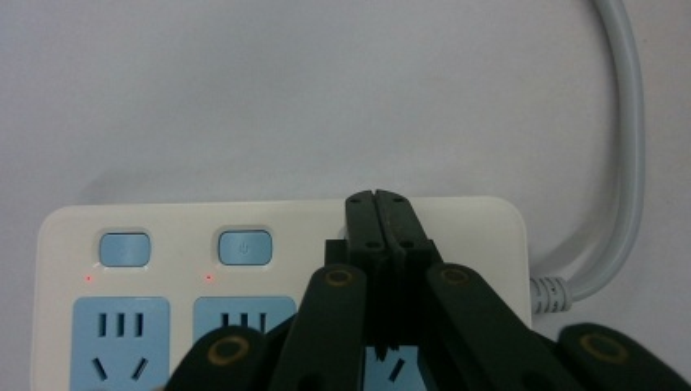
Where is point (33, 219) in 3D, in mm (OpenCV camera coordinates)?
(-135, 11, 152)

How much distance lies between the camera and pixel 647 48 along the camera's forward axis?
14.4cm

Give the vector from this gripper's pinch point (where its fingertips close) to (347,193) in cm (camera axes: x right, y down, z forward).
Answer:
(-0.9, -0.7, 3.4)

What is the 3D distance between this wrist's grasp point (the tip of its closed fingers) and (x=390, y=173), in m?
0.038

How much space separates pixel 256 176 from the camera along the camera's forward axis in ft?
0.488

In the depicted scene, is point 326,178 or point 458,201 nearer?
point 458,201

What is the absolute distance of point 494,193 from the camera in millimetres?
143

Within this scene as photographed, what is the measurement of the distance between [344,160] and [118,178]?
98 millimetres

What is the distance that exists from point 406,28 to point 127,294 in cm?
14.8

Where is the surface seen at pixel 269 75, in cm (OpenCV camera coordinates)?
(-3.2, -5.1, 15.2)

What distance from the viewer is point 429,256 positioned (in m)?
0.077

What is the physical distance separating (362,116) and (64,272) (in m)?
0.123

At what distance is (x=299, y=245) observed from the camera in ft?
0.386

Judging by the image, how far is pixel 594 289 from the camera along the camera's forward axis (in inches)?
4.85

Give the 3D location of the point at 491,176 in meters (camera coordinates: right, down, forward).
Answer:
(0.060, -0.007, 0.144)

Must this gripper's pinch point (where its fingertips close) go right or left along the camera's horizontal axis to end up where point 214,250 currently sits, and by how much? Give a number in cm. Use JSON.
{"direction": "left", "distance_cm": 5.4}

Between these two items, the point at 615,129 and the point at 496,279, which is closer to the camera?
the point at 496,279

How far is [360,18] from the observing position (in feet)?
0.498

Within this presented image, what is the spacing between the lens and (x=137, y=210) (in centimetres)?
12.1

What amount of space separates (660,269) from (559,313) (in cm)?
4.3

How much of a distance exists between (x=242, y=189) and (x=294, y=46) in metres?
0.066

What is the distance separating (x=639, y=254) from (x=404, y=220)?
0.115 m

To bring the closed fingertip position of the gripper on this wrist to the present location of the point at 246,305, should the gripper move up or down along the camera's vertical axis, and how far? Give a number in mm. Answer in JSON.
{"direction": "down", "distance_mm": 30}

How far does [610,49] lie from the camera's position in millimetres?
145
